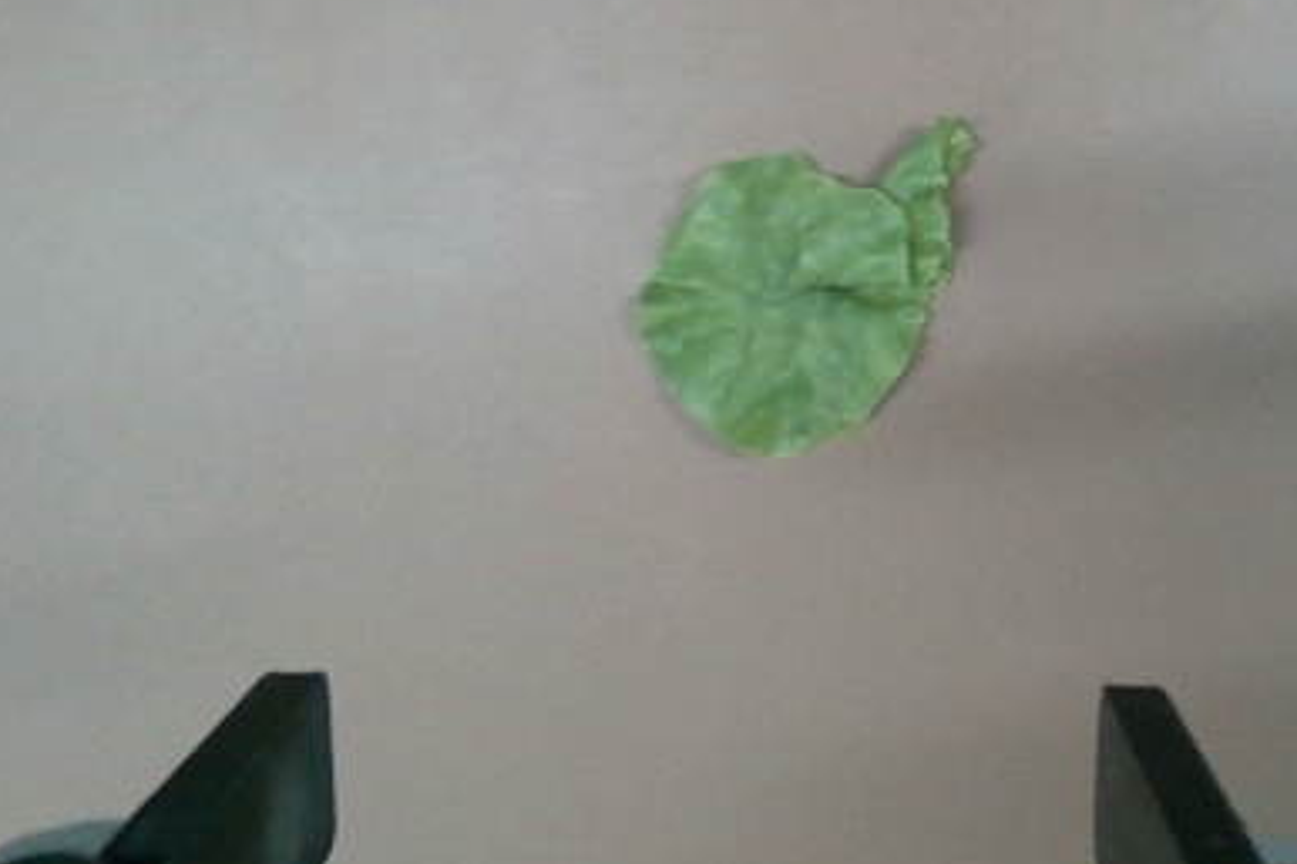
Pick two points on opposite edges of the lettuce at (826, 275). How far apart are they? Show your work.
Actual size ≈ 10.4 cm
Edges: (684, 208), (930, 324)
Size in pixels = sqrt((930 - 684)^2 + (324 - 208)^2) = 272 px
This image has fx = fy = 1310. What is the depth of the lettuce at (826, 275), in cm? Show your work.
Distance from the camera = focal length * actual size / size in pixels = 1310 * 10.4 / 272 = 50.1 cm
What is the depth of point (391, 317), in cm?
50.4
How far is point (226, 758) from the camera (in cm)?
13.3
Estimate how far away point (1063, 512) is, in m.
0.509
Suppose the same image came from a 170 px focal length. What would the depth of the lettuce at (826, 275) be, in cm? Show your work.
Distance from the camera = focal length * actual size / size in pixels = 170 * 10.4 / 272 = 6.5 cm
